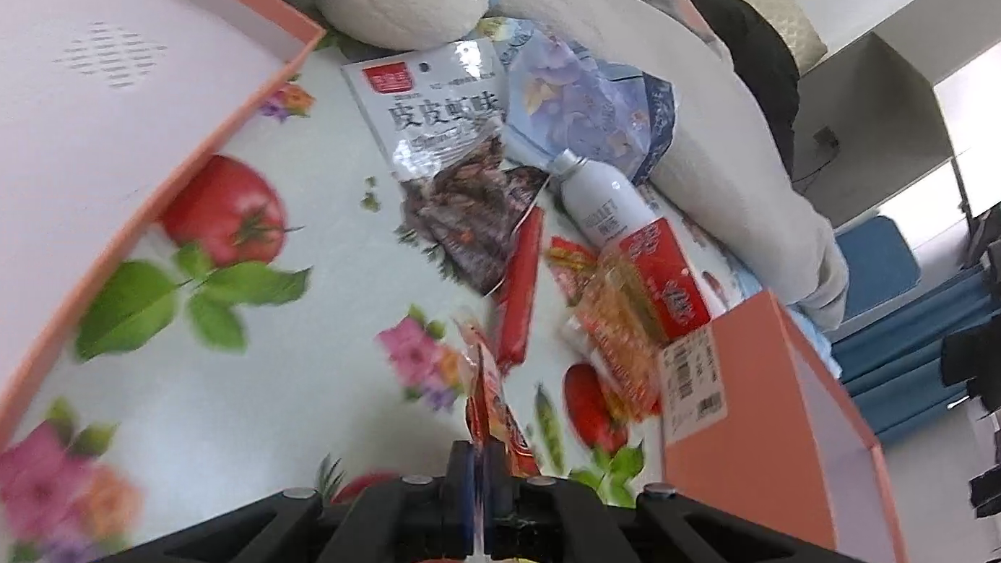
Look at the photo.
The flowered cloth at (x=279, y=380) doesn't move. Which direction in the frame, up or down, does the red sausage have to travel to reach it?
Down.
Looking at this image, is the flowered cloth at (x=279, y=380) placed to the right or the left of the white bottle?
Left.
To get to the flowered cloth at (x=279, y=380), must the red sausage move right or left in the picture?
Left.
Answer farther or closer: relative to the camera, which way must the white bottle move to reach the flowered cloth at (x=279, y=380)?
Closer.
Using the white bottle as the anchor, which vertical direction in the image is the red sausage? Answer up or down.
Down.
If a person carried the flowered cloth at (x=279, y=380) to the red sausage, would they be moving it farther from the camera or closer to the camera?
Farther.
